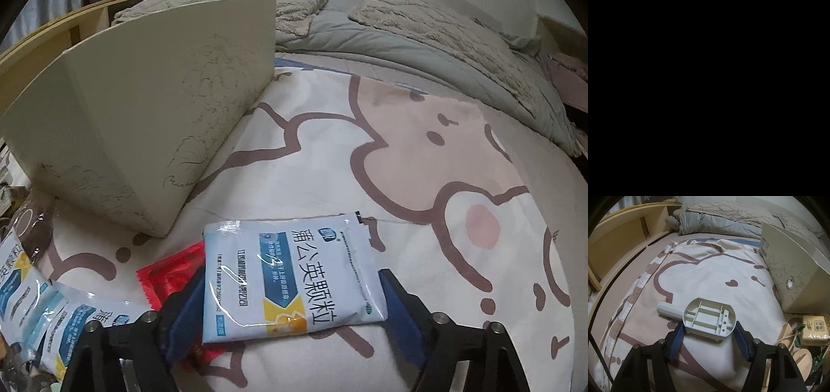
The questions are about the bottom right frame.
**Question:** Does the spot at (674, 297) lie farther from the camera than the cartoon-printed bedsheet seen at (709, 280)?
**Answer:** no

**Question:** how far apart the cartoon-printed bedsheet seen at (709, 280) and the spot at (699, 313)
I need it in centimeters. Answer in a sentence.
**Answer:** Between the cartoon-printed bedsheet seen at (709, 280) and the spot at (699, 313), the distance is 7.9 centimeters.

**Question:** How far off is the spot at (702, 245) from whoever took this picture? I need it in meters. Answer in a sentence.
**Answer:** The depth of the spot at (702, 245) is 0.246 meters.

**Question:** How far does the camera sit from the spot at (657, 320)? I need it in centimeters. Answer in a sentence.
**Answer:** The spot at (657, 320) is at a depth of 12.0 centimeters.

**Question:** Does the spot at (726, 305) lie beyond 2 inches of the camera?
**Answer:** yes

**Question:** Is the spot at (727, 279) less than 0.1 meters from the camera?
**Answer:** no

